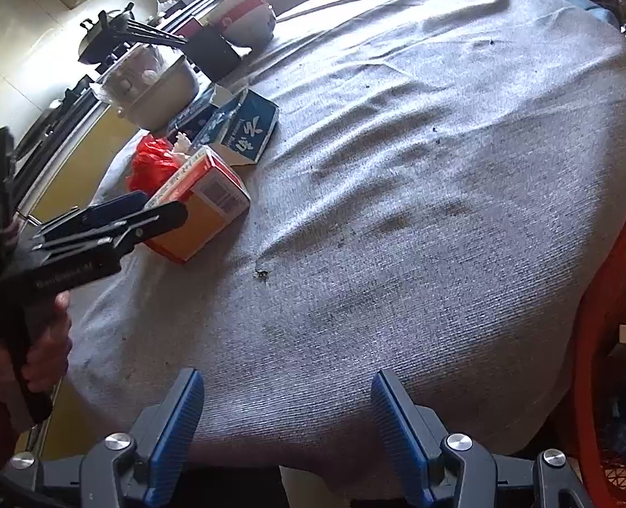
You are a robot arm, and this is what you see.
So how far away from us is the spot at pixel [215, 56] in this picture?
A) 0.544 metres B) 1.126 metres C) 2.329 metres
A) 0.544 metres
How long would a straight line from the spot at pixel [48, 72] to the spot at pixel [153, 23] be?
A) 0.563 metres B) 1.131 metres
A) 0.563 metres
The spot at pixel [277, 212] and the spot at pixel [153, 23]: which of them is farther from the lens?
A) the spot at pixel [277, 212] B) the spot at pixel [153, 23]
B) the spot at pixel [153, 23]
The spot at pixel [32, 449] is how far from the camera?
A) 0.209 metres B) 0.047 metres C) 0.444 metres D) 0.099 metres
C) 0.444 metres
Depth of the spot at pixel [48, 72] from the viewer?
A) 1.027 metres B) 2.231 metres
A) 1.027 metres
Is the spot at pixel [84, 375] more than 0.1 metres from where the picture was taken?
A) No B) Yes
B) Yes
